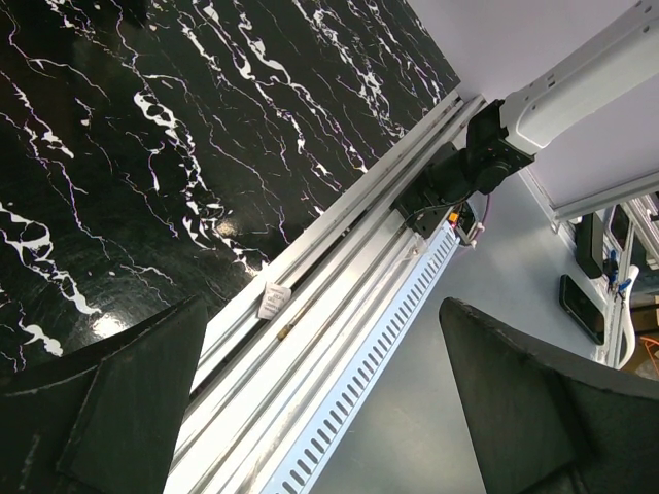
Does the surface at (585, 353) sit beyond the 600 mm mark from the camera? yes
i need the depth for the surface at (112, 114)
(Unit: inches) 13.9 in
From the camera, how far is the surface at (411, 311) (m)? 0.498 m
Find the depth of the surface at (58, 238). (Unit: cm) 30.1 cm
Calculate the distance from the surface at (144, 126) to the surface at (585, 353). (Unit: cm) 79.4 cm
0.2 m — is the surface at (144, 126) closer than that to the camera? no
